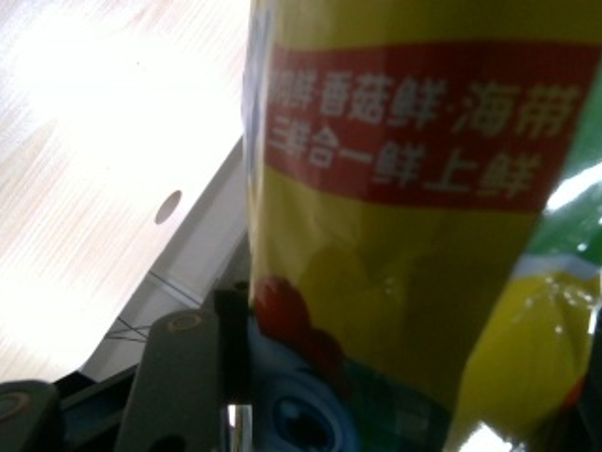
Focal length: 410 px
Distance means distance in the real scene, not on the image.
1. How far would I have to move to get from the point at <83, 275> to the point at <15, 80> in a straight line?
25.0 cm.
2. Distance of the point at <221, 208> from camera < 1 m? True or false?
False.
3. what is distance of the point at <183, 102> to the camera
39.7 cm.
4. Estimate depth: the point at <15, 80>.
21.2 cm.
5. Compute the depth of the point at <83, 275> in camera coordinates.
41.8 cm.
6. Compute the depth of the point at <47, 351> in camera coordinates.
44.3 cm.
